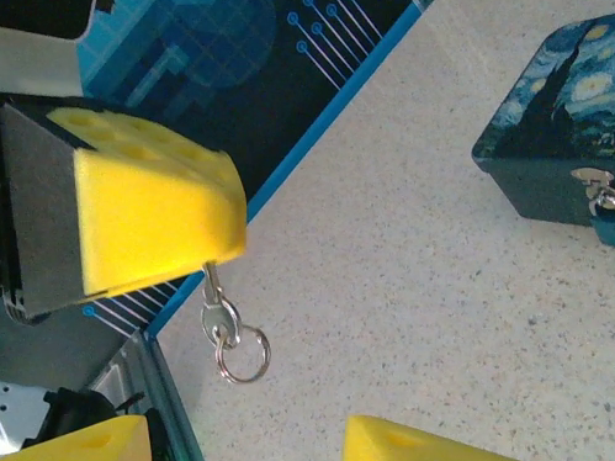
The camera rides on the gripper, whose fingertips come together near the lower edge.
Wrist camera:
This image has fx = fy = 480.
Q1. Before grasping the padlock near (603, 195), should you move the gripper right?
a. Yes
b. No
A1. a. Yes

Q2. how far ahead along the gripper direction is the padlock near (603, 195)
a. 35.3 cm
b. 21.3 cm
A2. b. 21.3 cm

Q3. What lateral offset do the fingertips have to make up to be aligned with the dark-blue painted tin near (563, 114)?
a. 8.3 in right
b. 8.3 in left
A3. a. 8.3 in right

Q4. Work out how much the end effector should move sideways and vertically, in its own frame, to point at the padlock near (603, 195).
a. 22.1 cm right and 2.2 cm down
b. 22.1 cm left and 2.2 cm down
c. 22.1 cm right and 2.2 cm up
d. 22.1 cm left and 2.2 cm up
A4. a. 22.1 cm right and 2.2 cm down

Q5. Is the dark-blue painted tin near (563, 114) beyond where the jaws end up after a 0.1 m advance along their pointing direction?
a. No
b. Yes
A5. b. Yes

